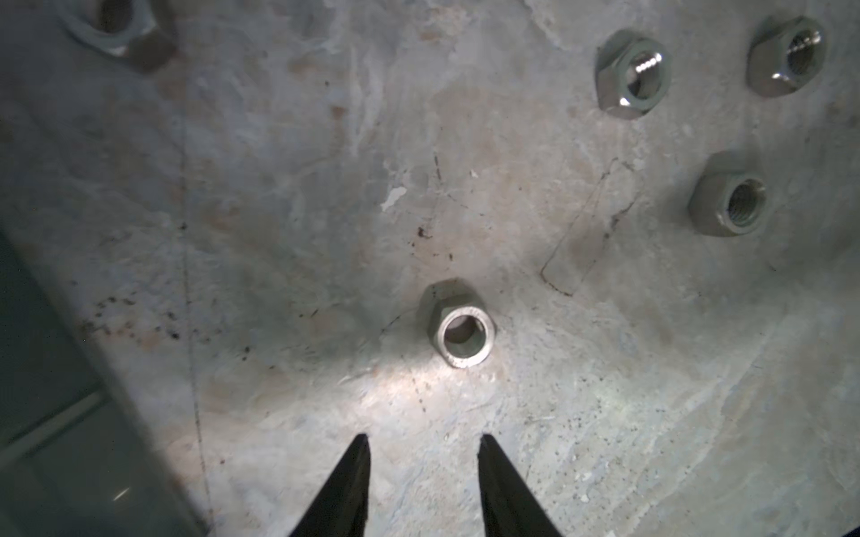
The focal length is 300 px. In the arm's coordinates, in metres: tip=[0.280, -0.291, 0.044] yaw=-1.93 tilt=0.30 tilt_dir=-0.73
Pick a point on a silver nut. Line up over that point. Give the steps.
Silver nut: pixel (634, 79)
Going straight down, the gripper lands at: (412, 385)
Offset right in the image: about 0.084 m
Offset up in the image: about 0.114 m
Image right, in the arm's axes = (cos(yaw), sin(yaw)) = (cos(-1.93), sin(-1.93)) = (-0.352, -0.936)
Image up, in the arm's axes = (-sin(yaw), cos(yaw)) = (0.936, -0.352)
Move = offset right * image right + offset up * image up = 0.084 * (-0.352, -0.936) + 0.114 * (0.936, -0.352) = (0.077, -0.119) m
New position = tip + move = (0.280, -0.291) + (0.077, -0.119) = (0.357, -0.410) m
Length of the move = sqrt(0.077^2 + (-0.119)^2) = 0.142 m
Lined up before the move (within 0.02 m)? 0.142 >= 0.02, so no
